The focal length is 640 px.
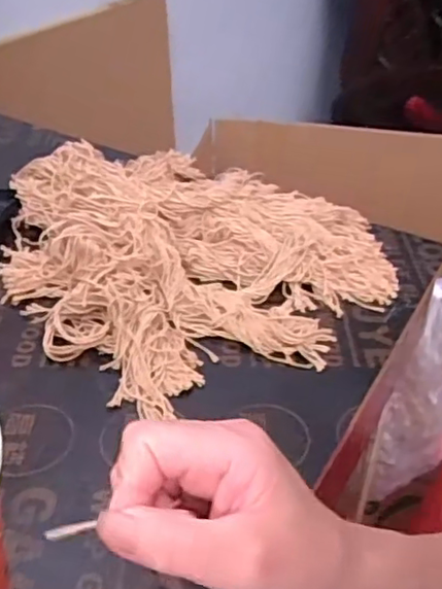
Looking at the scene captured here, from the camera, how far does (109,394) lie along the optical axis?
0.477 m

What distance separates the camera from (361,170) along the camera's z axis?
4.112 feet

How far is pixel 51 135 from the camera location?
830mm

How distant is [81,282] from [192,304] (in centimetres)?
9.3

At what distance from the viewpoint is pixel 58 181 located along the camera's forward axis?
64.8 centimetres

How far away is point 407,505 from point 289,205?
0.650m

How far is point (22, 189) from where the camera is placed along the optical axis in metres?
0.667

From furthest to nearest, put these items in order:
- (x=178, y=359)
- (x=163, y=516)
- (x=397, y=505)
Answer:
(x=397, y=505), (x=178, y=359), (x=163, y=516)

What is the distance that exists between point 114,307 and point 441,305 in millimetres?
456

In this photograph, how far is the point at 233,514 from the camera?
0.811ft

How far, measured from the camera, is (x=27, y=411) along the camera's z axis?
1.525ft

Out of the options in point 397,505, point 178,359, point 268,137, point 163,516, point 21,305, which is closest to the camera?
point 163,516

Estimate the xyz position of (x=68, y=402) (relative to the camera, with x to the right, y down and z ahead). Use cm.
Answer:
(-11.2, 8.0, 47.3)

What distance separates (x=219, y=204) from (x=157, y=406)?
0.749 feet

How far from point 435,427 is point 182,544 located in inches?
26.35

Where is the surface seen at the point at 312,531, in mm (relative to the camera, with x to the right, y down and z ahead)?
(37, 95, 253)

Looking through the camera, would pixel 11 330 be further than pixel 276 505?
Yes

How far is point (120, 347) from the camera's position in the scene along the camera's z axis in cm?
50.1

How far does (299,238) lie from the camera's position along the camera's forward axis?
0.592 m

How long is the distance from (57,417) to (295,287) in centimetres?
23.5

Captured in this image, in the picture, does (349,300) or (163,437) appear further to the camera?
(349,300)

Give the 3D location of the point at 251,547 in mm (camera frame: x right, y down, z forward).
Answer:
(12, 96, 239)

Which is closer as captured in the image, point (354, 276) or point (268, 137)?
point (354, 276)
